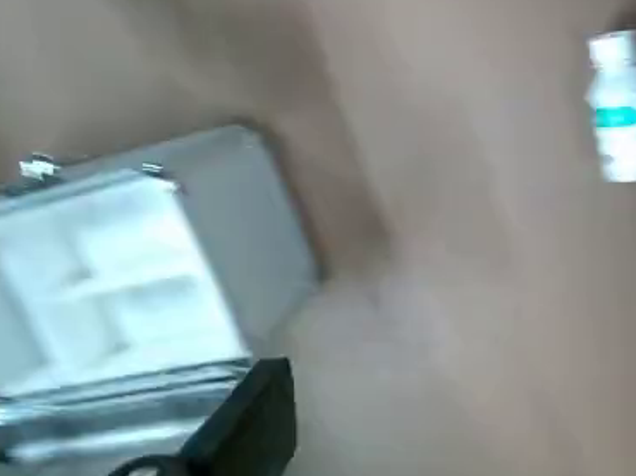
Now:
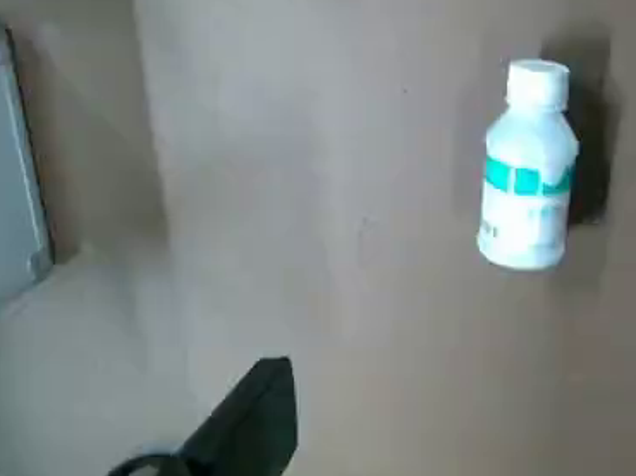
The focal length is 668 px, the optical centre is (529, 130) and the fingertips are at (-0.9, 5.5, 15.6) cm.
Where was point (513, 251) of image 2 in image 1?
[631, 169]
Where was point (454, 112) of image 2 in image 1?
[561, 88]
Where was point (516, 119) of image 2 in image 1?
[605, 76]
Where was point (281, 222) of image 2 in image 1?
[462, 205]
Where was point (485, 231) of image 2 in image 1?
[605, 161]
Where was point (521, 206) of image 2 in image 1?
[626, 133]
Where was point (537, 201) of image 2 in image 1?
out of view
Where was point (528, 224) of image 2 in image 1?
out of view
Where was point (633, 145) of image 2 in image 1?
out of view
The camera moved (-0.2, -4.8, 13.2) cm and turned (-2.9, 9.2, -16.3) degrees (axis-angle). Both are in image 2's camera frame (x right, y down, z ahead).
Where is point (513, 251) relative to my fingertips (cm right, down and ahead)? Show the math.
Same point in image 1: (631, 169)
Lens distortion: small
With the camera's turn undone = (631, 169) rotated by (2.9, -9.2, 16.3) degrees = (514, 147)
Parallax in y = 147 - 251 = -104 px
Pixels from centre = 147 - 130 = 17 px
Depth = (focal length * move down - pixels from centre * move ahead) / parallax = (668 * (-4.8) - 17 * 13.2) / (-104) = (-3206.4 - 224.4) / (-104) = -3430.8 / (-104) = 33.0 cm
Right of the camera = (x - centre x) * depth / focal length = (513 - 529) * 33.0 / 668 = -0.8 cm
Down from the camera = (y - centre y) * depth / focal length = (251 - 130) * 33.0 / 668 = 6.0 cm
From the fingertips = (right, down, depth) - fingertips = (-0.8, 6.0, 33.0) - (-0.9, 5.5, 15.6) = (0.1, 0.5, 17.4) cm
Between the fingers? no
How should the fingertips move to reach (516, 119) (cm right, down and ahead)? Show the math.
Same point in image 1: (605, 76)
Lens distortion: small
With the camera's turn undone = (605, 76) rotated by (2.9, -9.2, 16.3) degrees = (516, 51)
Parallax in y = 51 - 119 = -68 px
Pixels from centre = 51 - 130 = -79 px
Depth = (focal length * move down - pixels from centre * move ahead) / parallax = (668 * (-4.8) - (-79) * 13.2) / (-68) = (-3206.4 - (-1042.8)) / (-68) = -2163.6 / (-68) = 31.8 cm
Right of the camera = (x - centre x) * depth / focal length = (516 - 529) * 31.8 / 668 = -0.6 cm
Down from the camera = (y - centre y) * depth / focal length = (119 - 130) * 31.8 / 668 = -0.5 cm
From the fingertips = (right, down, depth) - fingertips = (-0.6, -0.5, 31.8) - (-0.9, 5.5, 15.6) = (0.3, -6.0, 16.2) cm
Between the fingers? no
